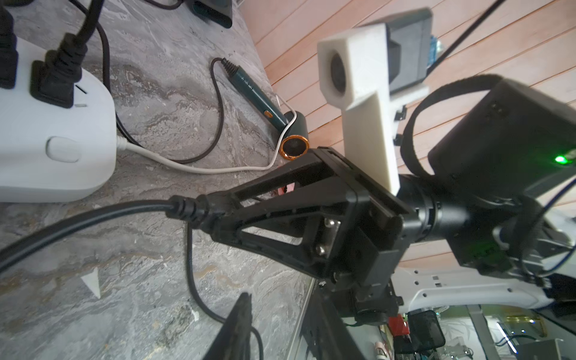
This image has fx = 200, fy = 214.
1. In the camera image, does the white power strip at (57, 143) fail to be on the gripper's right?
Yes
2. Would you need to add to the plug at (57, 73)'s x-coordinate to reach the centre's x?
Yes
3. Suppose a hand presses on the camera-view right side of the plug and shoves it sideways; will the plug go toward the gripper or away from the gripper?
Away from the gripper
